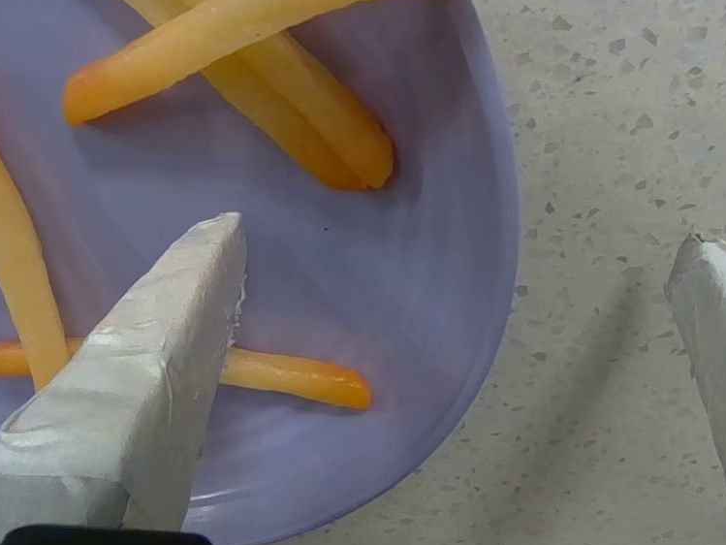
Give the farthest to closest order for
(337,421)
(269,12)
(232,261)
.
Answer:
(337,421) > (232,261) > (269,12)

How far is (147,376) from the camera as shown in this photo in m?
0.088

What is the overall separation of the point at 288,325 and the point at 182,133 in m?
0.050

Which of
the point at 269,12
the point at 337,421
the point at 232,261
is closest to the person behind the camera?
the point at 269,12

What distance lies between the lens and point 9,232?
13.6cm

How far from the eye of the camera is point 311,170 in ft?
0.402

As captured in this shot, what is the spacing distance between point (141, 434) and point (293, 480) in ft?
0.303

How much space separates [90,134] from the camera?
12.8 centimetres

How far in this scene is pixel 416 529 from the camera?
210 millimetres

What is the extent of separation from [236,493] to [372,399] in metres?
0.050

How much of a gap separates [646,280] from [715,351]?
39 mm

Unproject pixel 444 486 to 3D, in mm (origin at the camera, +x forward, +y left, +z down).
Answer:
(195, -26, 67)

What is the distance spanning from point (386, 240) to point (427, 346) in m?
0.026

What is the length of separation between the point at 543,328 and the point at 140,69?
4.14 inches

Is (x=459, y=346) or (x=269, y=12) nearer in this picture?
(x=269, y=12)

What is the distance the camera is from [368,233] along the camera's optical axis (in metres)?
0.133

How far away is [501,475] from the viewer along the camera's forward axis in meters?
0.190

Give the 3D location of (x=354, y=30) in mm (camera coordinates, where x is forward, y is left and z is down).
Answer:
(110, 1, -42)

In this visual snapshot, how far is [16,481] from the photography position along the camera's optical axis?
7.3 centimetres

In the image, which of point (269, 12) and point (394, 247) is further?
point (394, 247)

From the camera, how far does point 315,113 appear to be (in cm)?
11.3

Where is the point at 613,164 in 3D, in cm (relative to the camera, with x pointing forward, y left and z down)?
(12.5, -5.1, -2.2)
